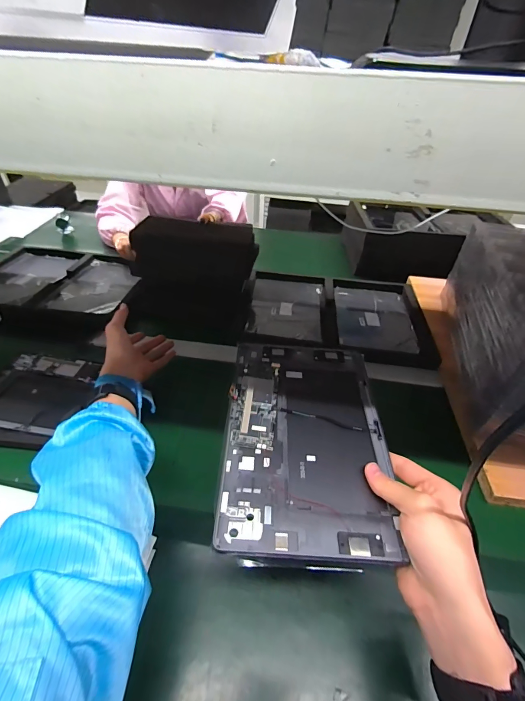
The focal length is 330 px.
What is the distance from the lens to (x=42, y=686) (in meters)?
0.18

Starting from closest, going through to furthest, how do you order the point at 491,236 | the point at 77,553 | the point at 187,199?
the point at 77,553 → the point at 491,236 → the point at 187,199

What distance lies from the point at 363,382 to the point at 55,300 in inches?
28.90

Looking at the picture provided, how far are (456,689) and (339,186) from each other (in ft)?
1.10

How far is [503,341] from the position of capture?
48.8 centimetres

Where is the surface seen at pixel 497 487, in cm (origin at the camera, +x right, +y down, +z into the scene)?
(33.0, 19.3, 46.3)

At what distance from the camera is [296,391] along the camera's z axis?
0.40m

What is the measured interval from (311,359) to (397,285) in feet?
1.84

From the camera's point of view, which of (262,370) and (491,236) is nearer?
(262,370)

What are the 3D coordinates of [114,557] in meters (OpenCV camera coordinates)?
(-0.113, 0.158, 0.252)

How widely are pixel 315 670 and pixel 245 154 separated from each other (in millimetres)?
459

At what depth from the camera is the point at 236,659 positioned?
1.113 ft

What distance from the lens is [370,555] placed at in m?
0.27

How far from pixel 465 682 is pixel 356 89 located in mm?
362

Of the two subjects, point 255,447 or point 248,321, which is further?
point 248,321

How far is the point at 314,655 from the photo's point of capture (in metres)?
0.34

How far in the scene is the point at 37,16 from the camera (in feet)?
0.74

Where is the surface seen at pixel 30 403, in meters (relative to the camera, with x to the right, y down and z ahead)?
(-0.398, 0.091, 0.564)

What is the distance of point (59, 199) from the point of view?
163.0 centimetres

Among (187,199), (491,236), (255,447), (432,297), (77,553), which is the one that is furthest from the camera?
(187,199)

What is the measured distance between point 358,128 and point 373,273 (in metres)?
0.84

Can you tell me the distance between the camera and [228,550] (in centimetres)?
26.7

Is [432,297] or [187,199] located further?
[187,199]
